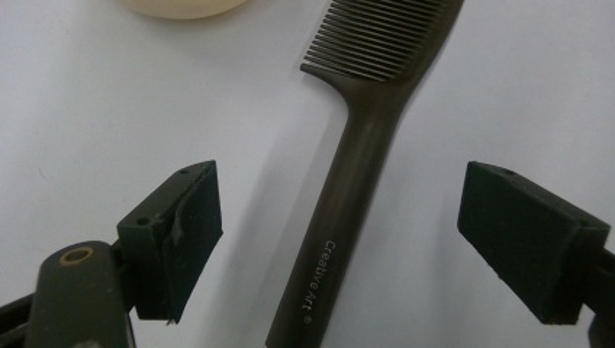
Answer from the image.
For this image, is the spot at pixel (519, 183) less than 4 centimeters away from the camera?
no
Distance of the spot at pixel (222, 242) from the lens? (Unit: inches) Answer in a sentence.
Relative to the camera, the spot at pixel (222, 242) sits at a depth of 5.3 inches.
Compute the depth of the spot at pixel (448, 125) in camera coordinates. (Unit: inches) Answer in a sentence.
Measured from the camera, the spot at pixel (448, 125) is 5.2 inches away.
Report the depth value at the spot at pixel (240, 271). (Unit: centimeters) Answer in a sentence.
Seen from the camera, the spot at pixel (240, 271) lies at a depth of 13.2 centimeters.
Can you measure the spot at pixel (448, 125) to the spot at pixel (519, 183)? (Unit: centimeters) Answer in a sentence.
Measured in 3D, the distance from the spot at pixel (448, 125) to the spot at pixel (519, 183) is 6.0 centimeters.
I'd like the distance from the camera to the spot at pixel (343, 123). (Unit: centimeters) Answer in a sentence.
The z-distance from the camera to the spot at pixel (343, 123) is 13.5 centimeters.
